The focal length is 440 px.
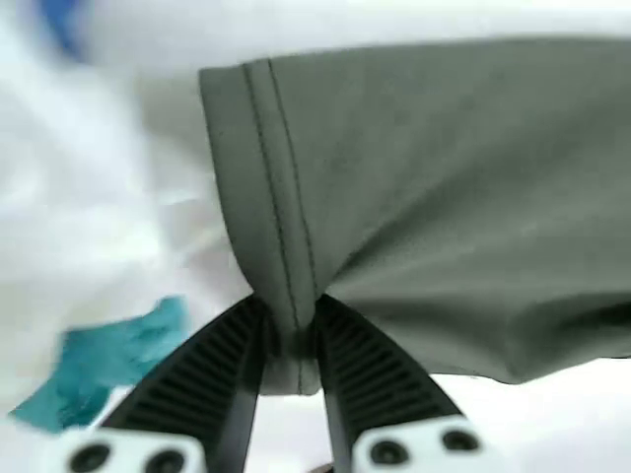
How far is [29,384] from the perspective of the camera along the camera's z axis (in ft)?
0.536

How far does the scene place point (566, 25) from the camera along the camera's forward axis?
0.451ft

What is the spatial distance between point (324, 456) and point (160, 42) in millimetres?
230

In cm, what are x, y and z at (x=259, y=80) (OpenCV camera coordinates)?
(-1.7, -4.7, 13.4)

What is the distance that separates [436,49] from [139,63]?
0.296 ft

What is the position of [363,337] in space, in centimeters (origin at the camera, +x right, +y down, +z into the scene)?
(1.1, 2.3, 10.4)

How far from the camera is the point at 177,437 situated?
0.077 meters

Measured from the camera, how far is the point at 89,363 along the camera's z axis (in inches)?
7.66

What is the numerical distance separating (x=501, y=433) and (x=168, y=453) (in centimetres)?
23.8

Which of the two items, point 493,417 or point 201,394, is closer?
point 201,394

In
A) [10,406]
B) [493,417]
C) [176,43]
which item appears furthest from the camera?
[493,417]

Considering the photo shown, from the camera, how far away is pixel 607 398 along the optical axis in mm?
246

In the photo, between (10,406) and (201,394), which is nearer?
(201,394)

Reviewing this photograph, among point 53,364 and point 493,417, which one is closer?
point 53,364

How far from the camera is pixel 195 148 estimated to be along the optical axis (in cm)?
15.1

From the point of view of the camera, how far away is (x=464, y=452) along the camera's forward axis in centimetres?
7.2

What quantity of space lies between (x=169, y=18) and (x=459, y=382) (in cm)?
20.7

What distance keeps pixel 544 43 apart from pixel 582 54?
1.3 centimetres

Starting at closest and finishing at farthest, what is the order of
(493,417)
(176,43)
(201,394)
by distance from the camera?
(201,394) → (176,43) → (493,417)

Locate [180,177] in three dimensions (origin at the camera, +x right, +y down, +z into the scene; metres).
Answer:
(-0.045, -0.020, 0.150)

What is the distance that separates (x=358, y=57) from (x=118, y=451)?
0.391ft

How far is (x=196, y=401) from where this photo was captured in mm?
85

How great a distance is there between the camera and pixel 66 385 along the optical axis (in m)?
0.194
